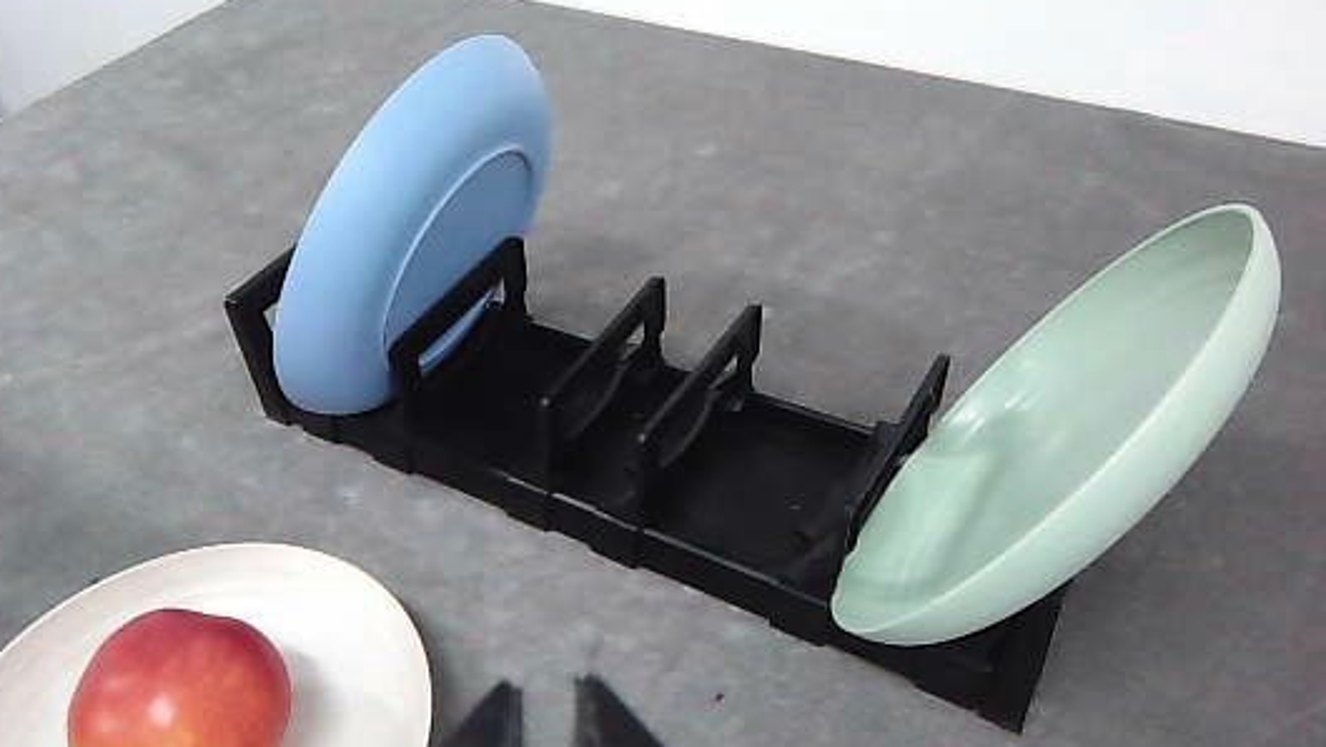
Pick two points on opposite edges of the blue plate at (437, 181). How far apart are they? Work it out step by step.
Actual size: about 18.2 cm
Opposite edges: (281, 382), (533, 69)
Size in the image = sqrt((533 - 281)^2 + (382 - 69)^2) = 402 px
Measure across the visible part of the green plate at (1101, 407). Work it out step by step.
Actual size: about 17.6 cm
Opposite edges: (868, 639), (1271, 236)
Size in the image = sqrt((1271 - 868)^2 + (639 - 236)^2) = 570 px
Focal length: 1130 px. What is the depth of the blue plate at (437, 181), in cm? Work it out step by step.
Depth = focal length * actual size / size in the image = 1130 * 18.2 / 402 = 51.2 cm
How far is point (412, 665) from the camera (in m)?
0.46
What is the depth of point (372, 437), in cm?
57.3
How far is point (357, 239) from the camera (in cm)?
45.9
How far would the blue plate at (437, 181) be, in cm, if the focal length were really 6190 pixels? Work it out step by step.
Depth = focal length * actual size / size in the image = 6190 * 18.2 / 402 = 280.2 cm
